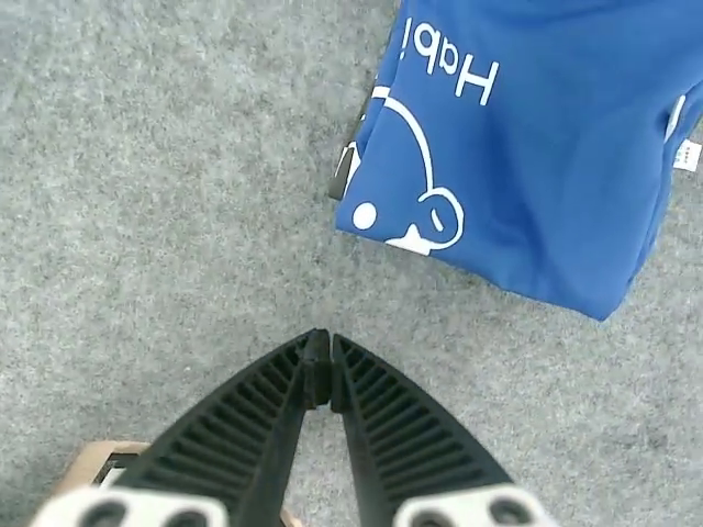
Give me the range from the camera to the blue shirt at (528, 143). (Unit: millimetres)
225 mm
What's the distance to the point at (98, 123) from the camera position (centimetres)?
23.3 cm
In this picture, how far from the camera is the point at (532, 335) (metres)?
0.282 m
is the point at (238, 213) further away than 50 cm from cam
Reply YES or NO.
NO
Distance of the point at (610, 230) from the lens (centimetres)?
22.3 cm
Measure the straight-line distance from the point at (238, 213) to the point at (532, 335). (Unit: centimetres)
17.5 cm
